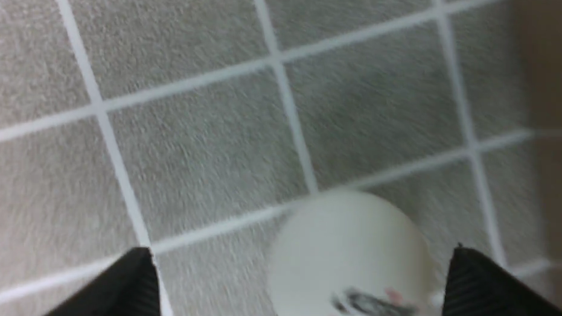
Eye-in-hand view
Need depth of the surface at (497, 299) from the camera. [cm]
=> Approximately 9.2 cm.
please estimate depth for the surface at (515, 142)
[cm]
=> Maybe 15.6 cm.
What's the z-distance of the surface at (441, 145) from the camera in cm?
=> Roughly 15.4 cm from the viewpoint.
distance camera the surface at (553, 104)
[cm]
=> The surface at (553, 104) sits about 15.5 cm away.
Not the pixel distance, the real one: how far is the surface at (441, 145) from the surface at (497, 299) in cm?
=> They're about 6.9 cm apart.
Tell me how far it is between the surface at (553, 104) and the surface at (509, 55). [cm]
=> That's roughly 2.0 cm.
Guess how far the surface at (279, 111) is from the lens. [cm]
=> Around 14.8 cm.
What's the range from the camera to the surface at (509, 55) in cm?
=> Its depth is about 15.3 cm.
